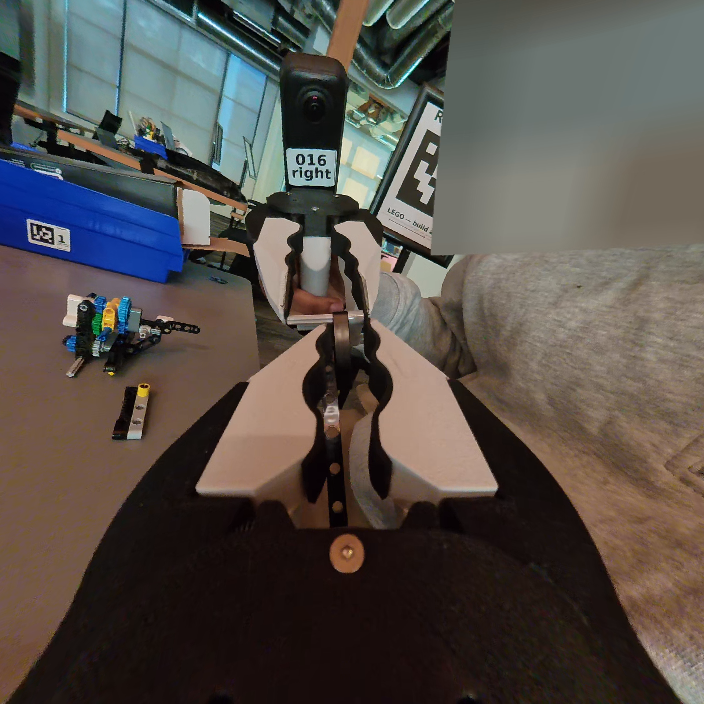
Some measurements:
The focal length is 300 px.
The estimated distance from the black perforated beam near (335, 468) to the multicoloured geared sub-assembly near (103, 327) is 24 centimeters.
The distance from the camera to the multicoloured geared sub-assembly near (103, 327) is 24 centimeters.
A string stretched from the spot at pixel (361, 213) to the brown table near (57, 495) would measure 26 centimeters.
The z-distance from the camera to the black perforated beam near (335, 468) is 12 centimeters.
Judging by eye, the brown table near (57, 495) is 16 centimeters from the camera.
Of the two, the spot at pixel (278, 299) and the spot at pixel (51, 47), the farther is the spot at pixel (51, 47).
